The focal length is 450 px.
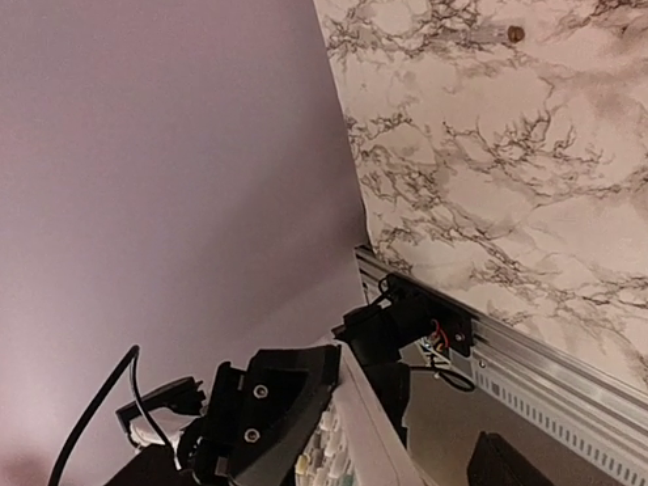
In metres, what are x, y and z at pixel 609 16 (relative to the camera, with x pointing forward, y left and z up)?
(0.238, -0.196, 0.153)

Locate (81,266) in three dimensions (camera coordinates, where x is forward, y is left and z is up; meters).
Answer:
(0.639, 0.380, -0.038)

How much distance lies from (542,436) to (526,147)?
0.343m

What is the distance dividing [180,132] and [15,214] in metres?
0.293

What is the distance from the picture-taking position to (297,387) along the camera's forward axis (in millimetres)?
185

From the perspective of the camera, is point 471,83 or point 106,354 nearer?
point 471,83

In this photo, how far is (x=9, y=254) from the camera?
590mm

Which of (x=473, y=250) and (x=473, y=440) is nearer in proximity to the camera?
(x=473, y=250)

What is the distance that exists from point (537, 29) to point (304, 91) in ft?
1.511

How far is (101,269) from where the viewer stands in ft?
2.142

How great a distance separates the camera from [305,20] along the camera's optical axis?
2.231ft

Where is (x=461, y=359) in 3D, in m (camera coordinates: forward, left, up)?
(0.592, -0.190, -0.161)

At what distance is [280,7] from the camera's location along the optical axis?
66.1 centimetres

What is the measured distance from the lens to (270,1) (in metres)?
0.654

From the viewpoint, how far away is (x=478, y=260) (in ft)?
1.610

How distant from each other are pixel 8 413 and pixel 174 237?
459mm

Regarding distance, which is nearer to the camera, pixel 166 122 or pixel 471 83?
pixel 471 83

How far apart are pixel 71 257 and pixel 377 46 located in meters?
0.543

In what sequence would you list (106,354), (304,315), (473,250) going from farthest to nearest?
(304,315) > (106,354) > (473,250)

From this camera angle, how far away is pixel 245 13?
64.5 centimetres

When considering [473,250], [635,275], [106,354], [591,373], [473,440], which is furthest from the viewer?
[106,354]

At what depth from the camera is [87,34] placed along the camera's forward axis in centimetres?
56.7

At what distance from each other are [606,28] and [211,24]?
57.0cm
